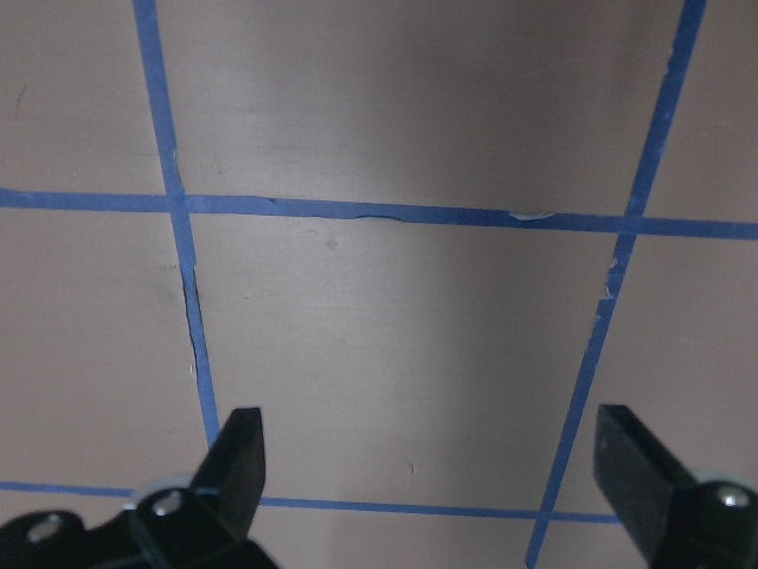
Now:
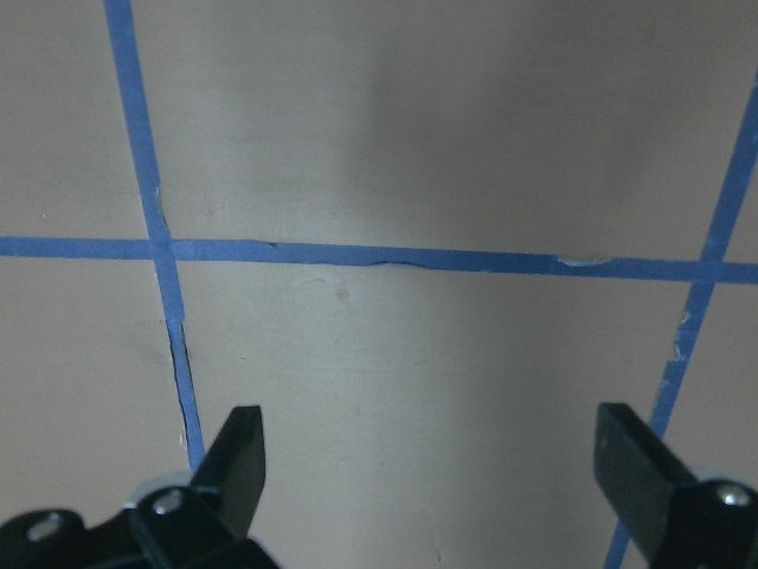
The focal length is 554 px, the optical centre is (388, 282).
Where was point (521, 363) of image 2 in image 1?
[480, 301]
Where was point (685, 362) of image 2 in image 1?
[613, 300]
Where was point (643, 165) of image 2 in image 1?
[579, 136]
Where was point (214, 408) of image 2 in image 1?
[221, 341]
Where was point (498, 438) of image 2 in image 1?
[461, 365]
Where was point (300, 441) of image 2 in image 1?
[294, 370]
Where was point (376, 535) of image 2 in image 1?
[358, 451]
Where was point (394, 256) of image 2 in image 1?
[375, 211]
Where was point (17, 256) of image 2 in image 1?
[49, 209]
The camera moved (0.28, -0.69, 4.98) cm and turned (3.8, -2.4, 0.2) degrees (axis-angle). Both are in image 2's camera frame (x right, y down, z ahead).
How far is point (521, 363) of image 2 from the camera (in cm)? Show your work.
Same point in image 1: (480, 301)
Lens distortion: small
Without the rotation = (480, 301) rotated by (-3.8, 2.4, -0.2) degrees = (505, 338)
Shift in y = 338 − 363 = -25 px
Pixels from centre = 338 − 282 = 56 px
Depth = (focal length × move down − pixels from centre × move ahead) ÷ shift = (554 × (-0.69) − 56 × 4.98) ÷ (-25) = (-382.26 − 278.88) ÷ (-25) = -661.14 ÷ (-25) = 26.4 cm
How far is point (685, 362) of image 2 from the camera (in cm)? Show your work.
Same point in image 1: (613, 300)
Lens distortion: small
Without the rotation = (613, 300) rotated by (-3.8, 2.4, -0.2) degrees = (642, 337)
Shift in x = 642 − 685 = -43 px
Pixels from centre = 642 − 388 = 254 px
Depth = (focal length × move right − pixels from centre × move ahead) ÷ shift = (554 × 0.28 − 254 × 4.98) ÷ (-43) = (155.12 − 1264.92) ÷ (-43) = -1109.8 ÷ (-43) = 25.8 cm
